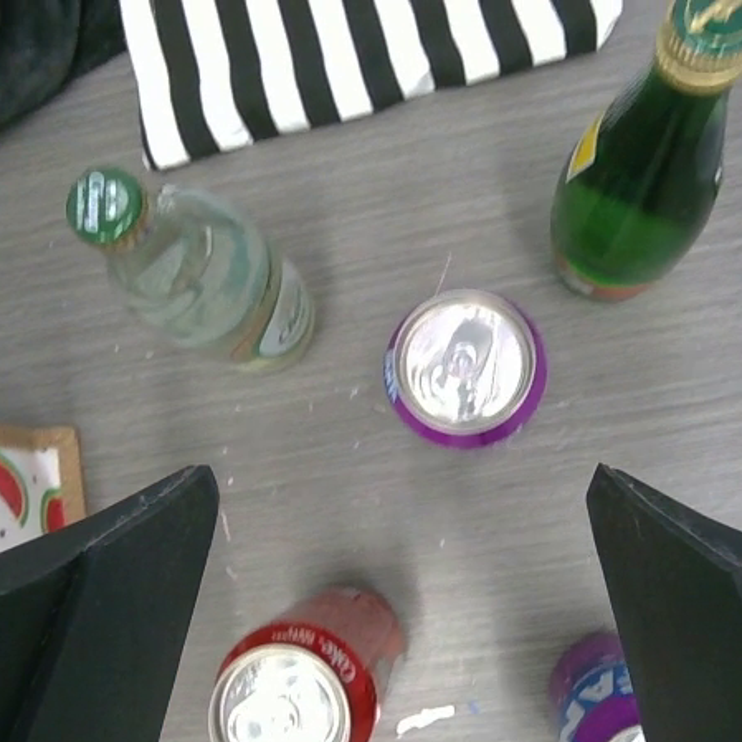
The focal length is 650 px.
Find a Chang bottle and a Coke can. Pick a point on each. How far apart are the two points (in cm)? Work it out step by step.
Chang bottle: pixel (195, 268), depth ≈ 24.6 cm
Coke can: pixel (303, 686), depth ≈ 23.4 cm
Gap in the image plane ≈ 16.0 cm
Depth gap = 24.6 - 23.4 = 1.2 cm
Total distance = sqrt(gap in the image plane^2 + depth gap^2) = sqrt(16.0^2 + 1.2^2) = 16.0 cm
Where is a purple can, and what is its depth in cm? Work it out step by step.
Position in the image: (463, 356)
Edge pixels: (409, 425), (521, 313)
Size in the image = sqrt((521 - 409)^2 + (425 - 313)^2) = 158 px
Physical size ≈ 6.0 cm
Distance from the camera = focal length * physical size / size in the image = 650 * 6.0 / 158 = 24.7 cm
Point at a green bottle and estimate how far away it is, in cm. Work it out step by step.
Position in the image: (637, 194)
Edge pixels: (605, 113), (722, 171)
Size in the image = sqrt((722 - 605)^2 + (171 - 113)^2) = 131 px
Physical size ≈ 4.8 cm
Distance from the camera = focal length * physical size / size in the image = 650 * 4.8 / 131 = 23.8 cm
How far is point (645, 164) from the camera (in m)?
0.23
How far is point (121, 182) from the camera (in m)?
0.21
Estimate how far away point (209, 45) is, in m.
0.39
